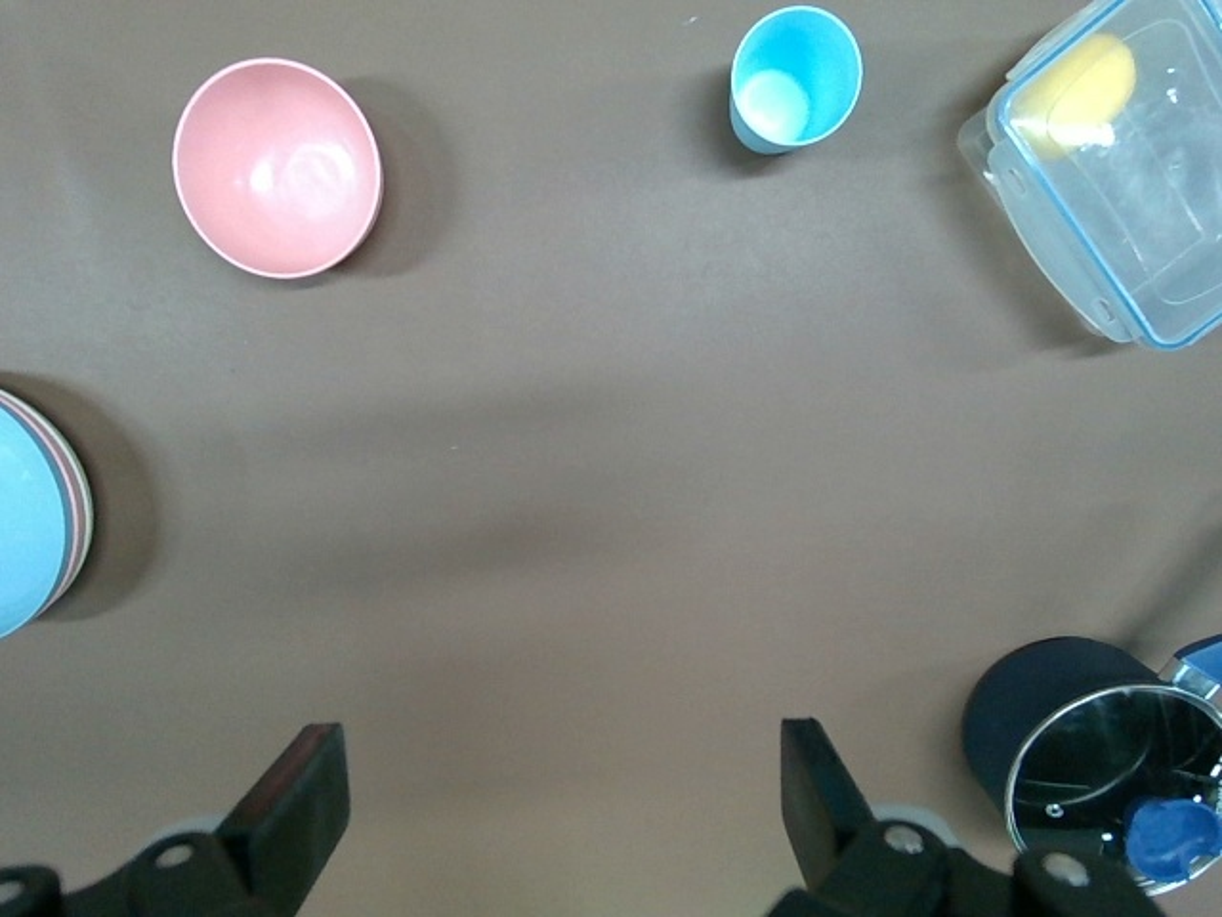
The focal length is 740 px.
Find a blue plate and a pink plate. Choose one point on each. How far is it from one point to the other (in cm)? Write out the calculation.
Blue plate: pixel (31, 497), depth ≈ 53.4 cm
Pink plate: pixel (277, 167), depth ≈ 51.2 cm
Gap in the image plane ≈ 30.0 cm
Depth gap = 53.4 - 51.2 = 2.2 cm
Straight-line distance = √(gap in the image plane² + depth gap²) = √(30.0² + 2.2²) = 30.1 cm
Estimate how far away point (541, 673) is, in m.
0.597
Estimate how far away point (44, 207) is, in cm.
53.3
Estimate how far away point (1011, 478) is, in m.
0.557
